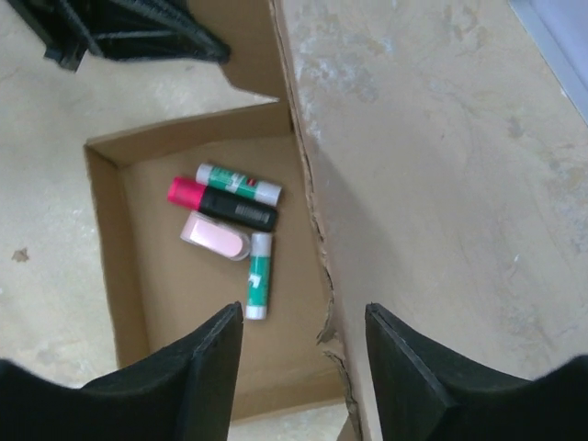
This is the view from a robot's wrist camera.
Operator: Is the spot at 39,266 in excess of 20 inches from the lens?
a) No b) Yes
Robot: a)
Operator: Estimate the camera's range to the spot at 53,224.
a) 34 inches b) 16 inches
Robot: b)
Operator: Could you work out the distance between the spot at 277,244 and the spot at 53,224?
a) 9 inches b) 5 inches c) 15 inches d) 3 inches
Robot: a)
Operator: Check whether the spot at 136,45 lies at a greater depth than the spot at 139,337.
a) Yes b) No
Robot: b)
Operator: Depth estimate for the spot at 267,265, please.
a) 10 inches b) 15 inches c) 23 inches
Robot: b)
Operator: How far into the scene is the spot at 277,244, counting from the camera?
a) 39 inches b) 10 inches c) 16 inches d) 25 inches
Robot: c)
